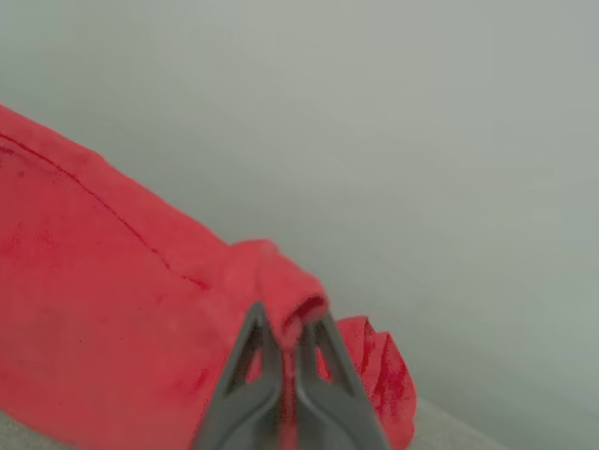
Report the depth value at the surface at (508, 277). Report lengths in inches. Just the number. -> 15.1
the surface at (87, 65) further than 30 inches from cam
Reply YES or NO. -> NO
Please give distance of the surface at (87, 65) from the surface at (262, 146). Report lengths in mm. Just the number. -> 159
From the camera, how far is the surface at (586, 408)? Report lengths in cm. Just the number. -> 41.9
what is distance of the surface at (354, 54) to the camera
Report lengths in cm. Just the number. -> 33.9
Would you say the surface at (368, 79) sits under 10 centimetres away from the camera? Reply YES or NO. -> NO
